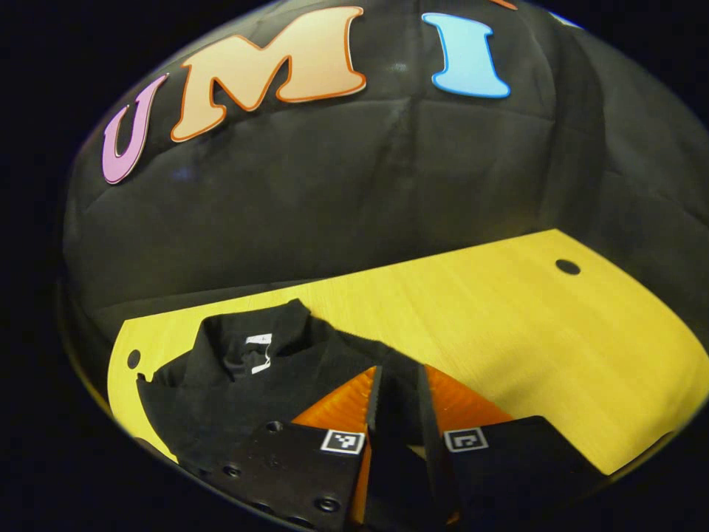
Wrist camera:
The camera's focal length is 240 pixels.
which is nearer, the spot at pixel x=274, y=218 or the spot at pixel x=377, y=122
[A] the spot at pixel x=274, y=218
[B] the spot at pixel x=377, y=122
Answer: [B]
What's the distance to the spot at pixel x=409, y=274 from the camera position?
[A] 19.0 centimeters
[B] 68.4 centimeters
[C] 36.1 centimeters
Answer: [C]
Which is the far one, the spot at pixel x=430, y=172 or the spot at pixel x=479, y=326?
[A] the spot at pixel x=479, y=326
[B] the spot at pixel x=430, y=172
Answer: [B]
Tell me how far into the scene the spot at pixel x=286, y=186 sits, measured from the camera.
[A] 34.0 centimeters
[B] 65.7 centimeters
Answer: [A]
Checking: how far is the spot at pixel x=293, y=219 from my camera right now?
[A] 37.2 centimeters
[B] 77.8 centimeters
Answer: [A]
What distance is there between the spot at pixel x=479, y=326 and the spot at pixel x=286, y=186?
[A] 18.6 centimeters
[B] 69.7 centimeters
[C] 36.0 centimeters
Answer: [C]
